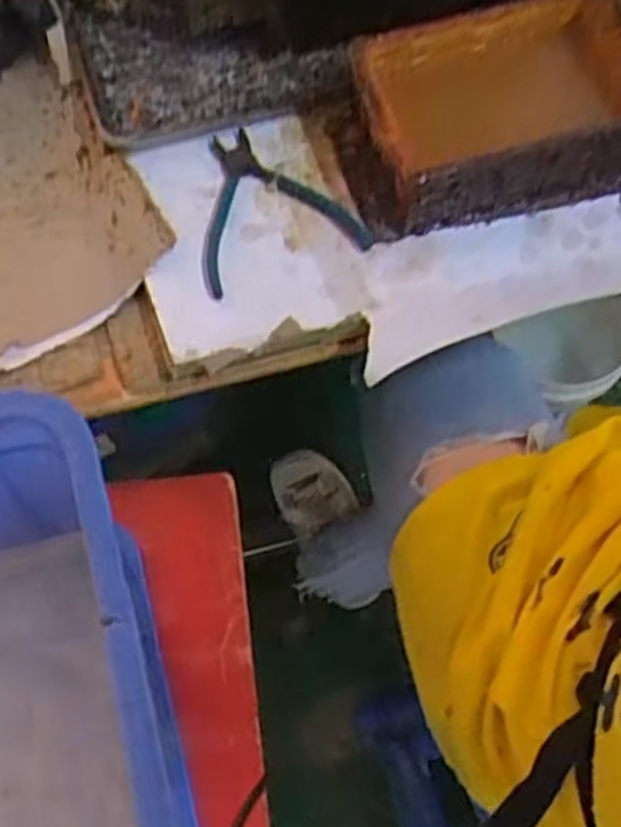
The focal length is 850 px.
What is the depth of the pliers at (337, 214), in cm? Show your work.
Edges: (203, 237), (375, 237)
Physical size parallel to the image plane ≈ 13.3 cm
Apparent size = 375 − 203 = 172 px
Distance from the camera = focal length × physical size / apparent size = 850 × 13.3 / 172 = 65.7 cm
